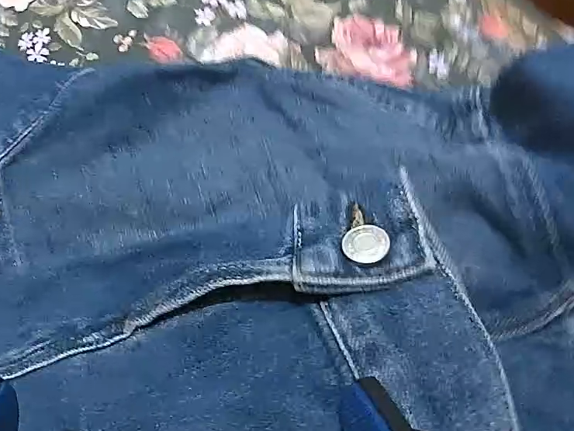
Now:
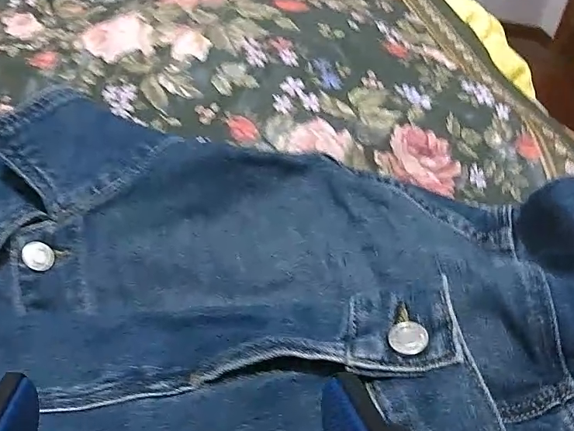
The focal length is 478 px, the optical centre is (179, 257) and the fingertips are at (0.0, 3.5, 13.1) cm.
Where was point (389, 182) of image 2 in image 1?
[332, 78]
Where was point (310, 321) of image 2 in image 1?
[249, 238]
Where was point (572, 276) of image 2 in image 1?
[558, 158]
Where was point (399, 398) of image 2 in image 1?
[359, 318]
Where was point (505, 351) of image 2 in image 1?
[489, 252]
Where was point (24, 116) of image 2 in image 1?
out of view
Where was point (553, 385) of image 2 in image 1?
[553, 291]
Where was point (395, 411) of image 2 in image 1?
[356, 334]
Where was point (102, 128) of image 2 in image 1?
[13, 76]
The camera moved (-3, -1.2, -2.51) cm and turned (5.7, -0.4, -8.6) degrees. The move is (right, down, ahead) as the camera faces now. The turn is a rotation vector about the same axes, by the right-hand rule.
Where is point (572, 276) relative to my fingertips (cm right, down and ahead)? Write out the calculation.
In image 1: (558, 158)
Lens distortion: too large to triangulate
Estimated depth: about 17.2 cm
Right of the camera: about 18.9 cm
Down from the camera: about 0.9 cm
Offset = (right, down, depth) - fingertips = (18.9, 0.9, 17.2) - (0.0, 3.5, 13.1) = (18.9, -2.6, 4.1) cm
Is that point where the fingertips would close? no
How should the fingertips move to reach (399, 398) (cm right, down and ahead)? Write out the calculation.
In image 1: (359, 318)
Lens distortion: too large to triangulate
Estimated depth: about 15.4 cm
Right of the camera: about 7.9 cm
Down from the camera: about 5.1 cm
Offset = (right, down, depth) - fingertips = (7.9, 5.1, 15.4) - (0.0, 3.5, 13.1) = (7.9, 1.6, 2.3) cm
Is that point where the fingertips would close? no
